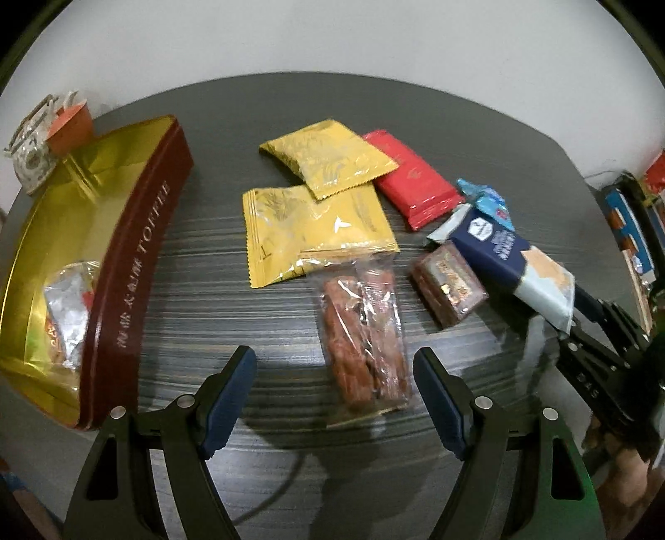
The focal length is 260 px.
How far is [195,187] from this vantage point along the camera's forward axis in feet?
0.60

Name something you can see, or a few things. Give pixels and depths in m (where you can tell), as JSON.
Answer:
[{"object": "red packet", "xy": [411, 182], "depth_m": 0.185}, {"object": "cracker pack", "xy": [511, 261], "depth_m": 0.145}, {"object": "brown sesame block", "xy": [449, 286], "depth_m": 0.143}, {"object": "silvery packet", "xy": [67, 307]}, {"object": "open toffee tin", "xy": [137, 266], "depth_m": 0.128}, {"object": "blue candy", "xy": [486, 199], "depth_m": 0.175}]

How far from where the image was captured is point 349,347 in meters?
0.12

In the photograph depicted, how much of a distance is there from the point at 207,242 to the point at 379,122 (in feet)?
0.72

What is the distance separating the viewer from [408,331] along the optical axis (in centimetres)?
15.3

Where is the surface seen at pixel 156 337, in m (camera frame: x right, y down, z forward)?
(-0.114, 0.036, 0.134)

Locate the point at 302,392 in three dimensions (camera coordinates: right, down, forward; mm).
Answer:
(-17, 62, 133)

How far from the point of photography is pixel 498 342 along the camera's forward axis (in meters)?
0.15

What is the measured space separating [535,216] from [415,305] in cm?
21.0

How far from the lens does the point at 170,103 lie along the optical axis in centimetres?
24.4

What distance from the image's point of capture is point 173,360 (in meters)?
0.13

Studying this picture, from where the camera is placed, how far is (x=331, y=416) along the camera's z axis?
0.13 m

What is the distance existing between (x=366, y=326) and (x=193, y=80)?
440mm

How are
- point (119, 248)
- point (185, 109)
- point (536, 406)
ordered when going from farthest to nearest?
point (185, 109), point (536, 406), point (119, 248)

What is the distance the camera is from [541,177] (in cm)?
26.2

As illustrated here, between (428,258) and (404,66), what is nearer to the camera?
(428,258)

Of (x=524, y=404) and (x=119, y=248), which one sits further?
(x=524, y=404)

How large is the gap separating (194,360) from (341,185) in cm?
14.7
